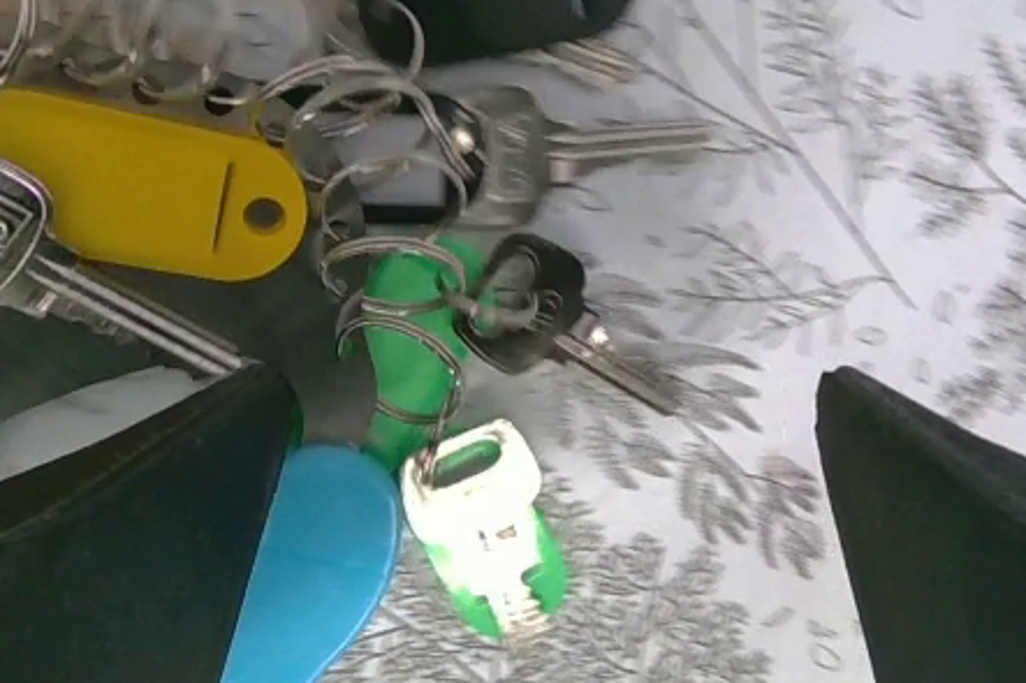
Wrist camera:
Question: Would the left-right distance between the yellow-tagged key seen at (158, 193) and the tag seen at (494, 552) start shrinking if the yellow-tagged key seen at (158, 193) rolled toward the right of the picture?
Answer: Yes.

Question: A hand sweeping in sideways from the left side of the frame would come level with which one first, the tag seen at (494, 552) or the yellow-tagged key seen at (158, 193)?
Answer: The yellow-tagged key.

